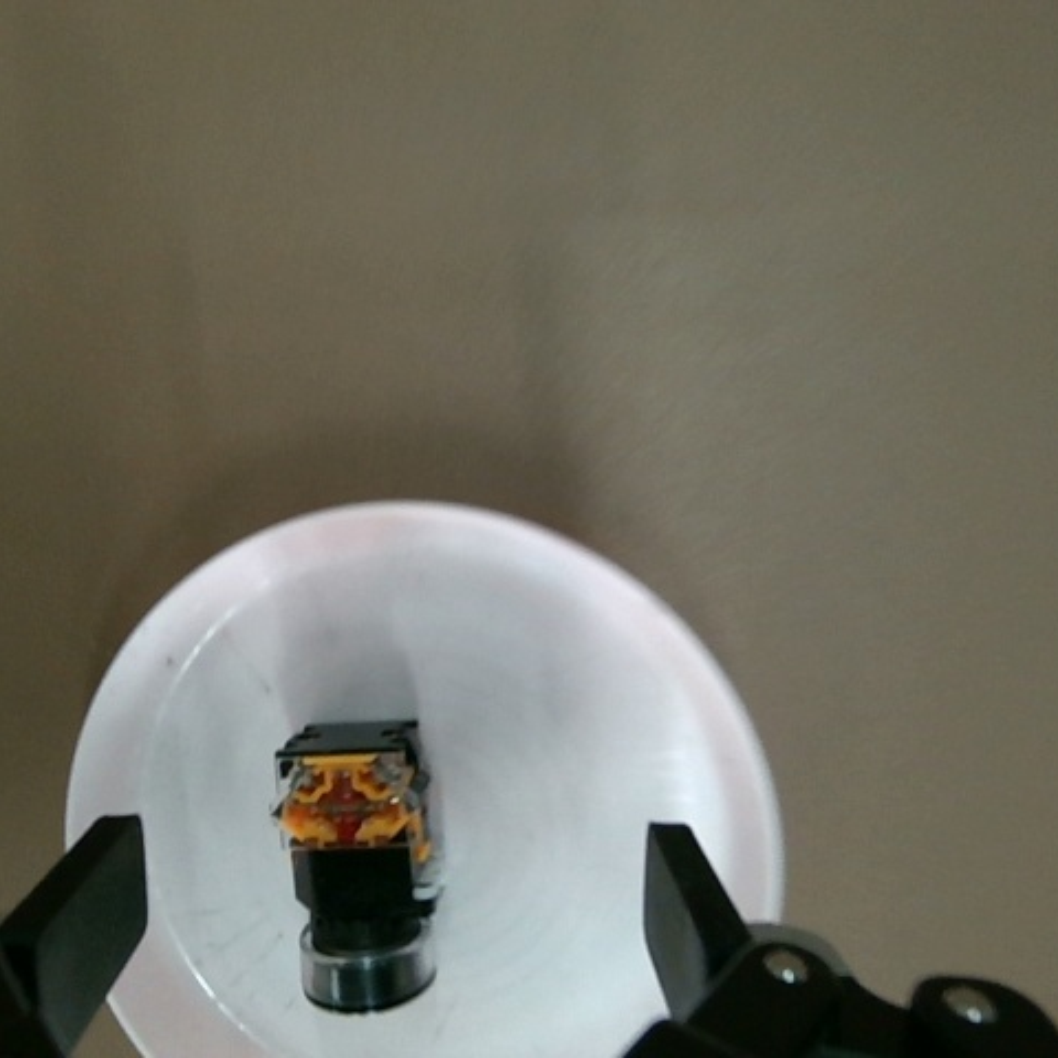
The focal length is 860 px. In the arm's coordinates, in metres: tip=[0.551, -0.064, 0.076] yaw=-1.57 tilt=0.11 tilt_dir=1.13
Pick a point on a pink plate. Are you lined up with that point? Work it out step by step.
Pink plate: at (633, 662)
Going straight down, the gripper lands at: (444, 731)
Offset right in the picture ≈ 0.051 m
Offset up in the picture ≈ 0.021 m
Picture right, in the arm's axes = (cos(yaw), sin(yaw)) = (cos(-1.57), sin(-1.57)) = (0.001, -1.000)
Picture up, in the arm's axes = (-sin(yaw), cos(yaw)) = (1.000, 0.001)
Move = offset right × picture right + offset up × picture up = 0.051 × (0.001, -1.000) + 0.021 × (1.000, 0.001) = (0.021, -0.051) m
New position = tip + move = (0.551, -0.064) + (0.021, -0.051) = (0.572, -0.115) m
Length of the move = √(0.021² + (-0.051)²) = 0.055 m
Lined up (within 0.02 m)? 0.055 ≥ 0.02, so no
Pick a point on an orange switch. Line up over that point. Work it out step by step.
Orange switch: at (355, 849)
Going straight down, the gripper lands at: (444, 731)
Offset right in the picture ≈ -0.019 m
Offset up in the picture ≈ -0.022 m
Picture right, in the arm's axes = (cos(yaw), sin(yaw)) = (cos(-1.57), sin(-1.57)) = (0.001, -1.000)
Picture up, in the arm's axes = (-sin(yaw), cos(yaw)) = (1.000, 0.001)
Move = offset right × picture right + offset up × picture up = -0.019 × (0.001, -1.000) + (-0.022) × (1.000, 0.001) = (-0.022, 0.019) m
New position = tip + move = (0.551, -0.064) + (-0.022, 0.019) = (0.529, -0.045) m
Length of the move = √((-0.022)² + 0.019²) = 0.029 m
Lined up before moving (within 0.02 m)? 0.029 ≥ 0.02, so no
